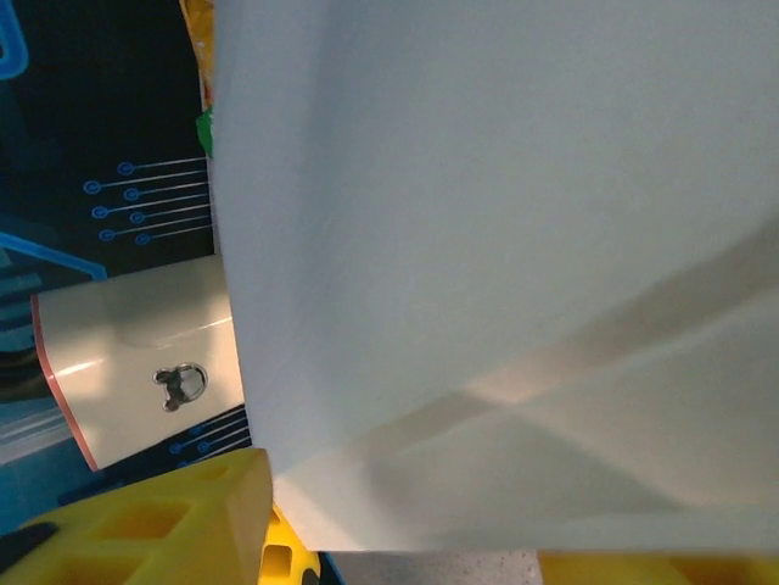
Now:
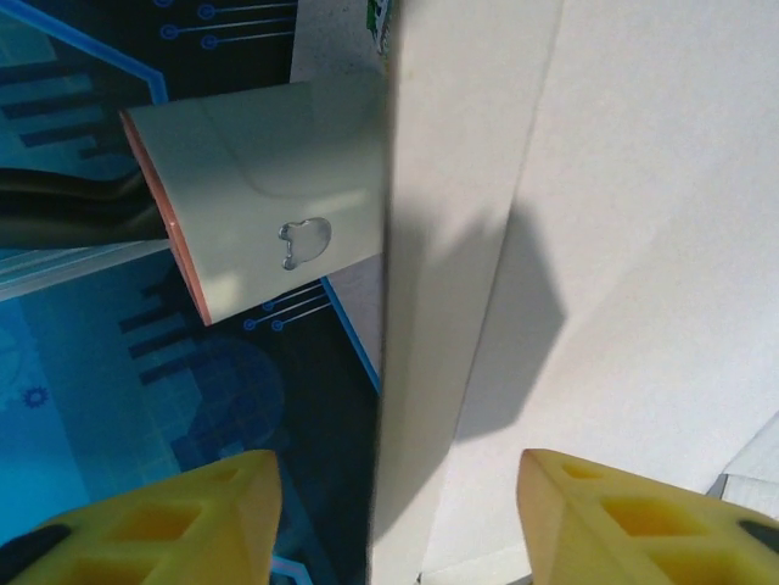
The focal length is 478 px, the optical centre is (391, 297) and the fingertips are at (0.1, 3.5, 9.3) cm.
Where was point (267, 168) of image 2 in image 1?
[139, 326]
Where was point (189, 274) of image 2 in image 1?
[70, 423]
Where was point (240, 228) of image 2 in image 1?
[114, 377]
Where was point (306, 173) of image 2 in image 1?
[174, 326]
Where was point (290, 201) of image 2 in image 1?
[160, 350]
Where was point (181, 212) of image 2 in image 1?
[58, 368]
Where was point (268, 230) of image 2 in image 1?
[139, 378]
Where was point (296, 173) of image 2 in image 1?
[165, 327]
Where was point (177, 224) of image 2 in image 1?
[54, 378]
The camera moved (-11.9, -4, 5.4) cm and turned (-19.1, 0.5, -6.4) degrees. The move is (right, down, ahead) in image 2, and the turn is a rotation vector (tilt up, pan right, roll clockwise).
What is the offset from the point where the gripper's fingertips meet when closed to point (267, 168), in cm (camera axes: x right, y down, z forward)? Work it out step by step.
Match in image 1: (139, 326)
Lens distortion: small
Without the rotation = (139, 326) rotated by (19.1, -0.5, 6.4) degrees = (129, 133)
Disparity in x = 129 - 267 = -138 px
Pixels from centre = 129 - 391 = -262 px
Depth = (focal length × move right - pixels from centre × move ahead) / disparity = (478 × (-11.9) - (-262) × 5.4) / (-138) = (-5688.2 - (-1414.8)) / (-138) = -4273.4 / (-138) = 31.0 cm
Right of the camera = (x - centre x) × depth / focal length = (267 - 391) × 31.0 / 478 = -8.0 cm
Down from the camera = (y - centre y) × depth / focal length = (168 - 297) × 31.0 / 478 = -8.4 cm
Offset = (right, down, depth) - fingertips = (-8.0, -8.4, 31.0) - (0.1, 3.5, 9.3) = (-8.1, -11.9, 21.7) cm
Between the fingers? no
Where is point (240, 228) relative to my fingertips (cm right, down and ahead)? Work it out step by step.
Match in image 1: (114, 377)
Lens distortion: small
Without the rotation = (114, 377) rotated by (19.1, -0.5, 6.4) degrees = (107, 184)
Disparity in x = 107 - 240 = -133 px
Pixels from centre = 107 - 391 = -284 px
Depth = (focal length × move right - pixels from centre × move ahead) / disparity = (478 × (-11.9) - (-284) × 5.4) / (-133) = (-5688.2 - (-1533.6)) / (-133) = -4154.6 / (-133) = 31.2 cm
Right of the camera = (x - centre x) × depth / focal length = (240 - 391) × 31.2 / 478 = -9.9 cm
Down from the camera = (y - centre y) × depth / focal length = (228 - 297) × 31.2 / 478 = -4.5 cm
Offset = (right, down, depth) - fingertips = (-9.9, -4.5, 31.2) - (0.1, 3.5, 9.3) = (-10.0, -8.0, 21.9) cm
Between the fingers? no
